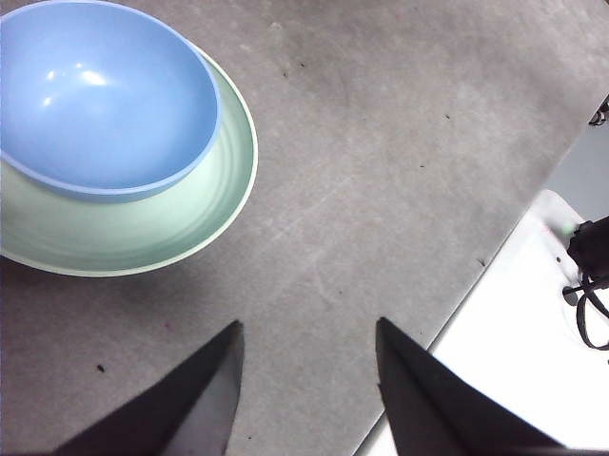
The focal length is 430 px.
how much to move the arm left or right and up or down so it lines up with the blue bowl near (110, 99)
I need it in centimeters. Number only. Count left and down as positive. 13, -5
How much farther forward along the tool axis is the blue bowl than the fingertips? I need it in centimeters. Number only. 20
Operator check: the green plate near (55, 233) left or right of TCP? left
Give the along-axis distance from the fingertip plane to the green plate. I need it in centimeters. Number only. 13
